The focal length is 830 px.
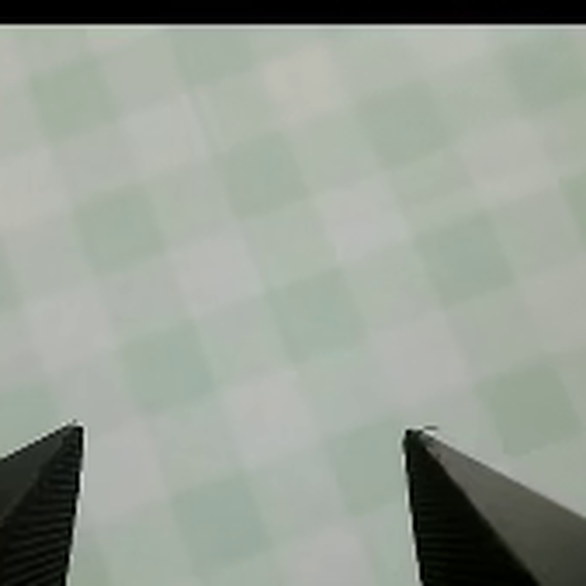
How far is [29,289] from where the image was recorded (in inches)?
16.26

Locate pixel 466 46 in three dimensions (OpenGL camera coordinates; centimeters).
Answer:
(8.9, 12.6, -43.8)

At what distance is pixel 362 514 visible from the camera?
38.5 centimetres

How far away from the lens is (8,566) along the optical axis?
8.5cm

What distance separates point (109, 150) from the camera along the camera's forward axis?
42.9 cm

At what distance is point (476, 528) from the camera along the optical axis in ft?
0.295

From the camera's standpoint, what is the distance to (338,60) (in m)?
0.438

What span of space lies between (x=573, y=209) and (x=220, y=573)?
0.245 meters

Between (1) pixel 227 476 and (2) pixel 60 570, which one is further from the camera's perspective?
(1) pixel 227 476

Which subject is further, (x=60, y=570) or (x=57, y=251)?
(x=57, y=251)

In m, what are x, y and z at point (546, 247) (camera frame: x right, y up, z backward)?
(0.123, 0.022, -0.413)

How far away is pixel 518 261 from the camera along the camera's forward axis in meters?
0.412

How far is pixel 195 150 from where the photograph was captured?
1.405 feet

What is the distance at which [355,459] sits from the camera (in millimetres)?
391

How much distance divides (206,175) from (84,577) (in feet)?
0.673

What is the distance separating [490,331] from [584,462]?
2.92 inches

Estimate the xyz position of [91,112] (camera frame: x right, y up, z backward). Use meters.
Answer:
(-0.105, 0.094, -0.435)

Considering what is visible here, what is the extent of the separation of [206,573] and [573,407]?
0.189 meters

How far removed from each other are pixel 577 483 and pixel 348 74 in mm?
231

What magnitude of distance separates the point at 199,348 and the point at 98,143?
121mm
